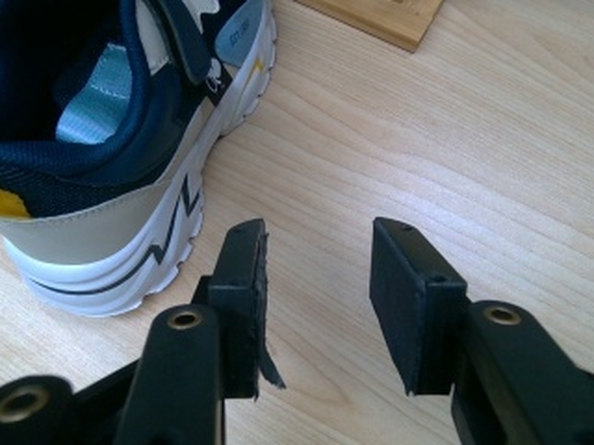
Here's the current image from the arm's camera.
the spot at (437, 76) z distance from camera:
23.6 centimetres
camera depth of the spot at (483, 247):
20.6 centimetres
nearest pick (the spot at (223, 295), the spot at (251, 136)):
The spot at (223, 295)
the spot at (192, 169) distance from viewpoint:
19.1 centimetres
